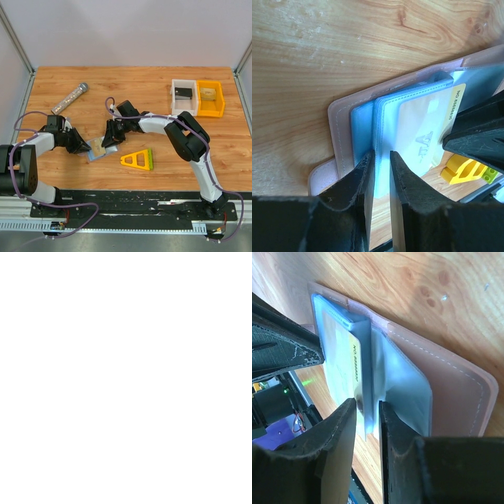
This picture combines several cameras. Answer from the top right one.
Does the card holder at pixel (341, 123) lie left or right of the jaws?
The card holder at pixel (341, 123)? left.
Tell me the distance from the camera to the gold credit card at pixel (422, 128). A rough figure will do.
Its depth is about 15 cm.
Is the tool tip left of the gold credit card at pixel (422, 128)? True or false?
true
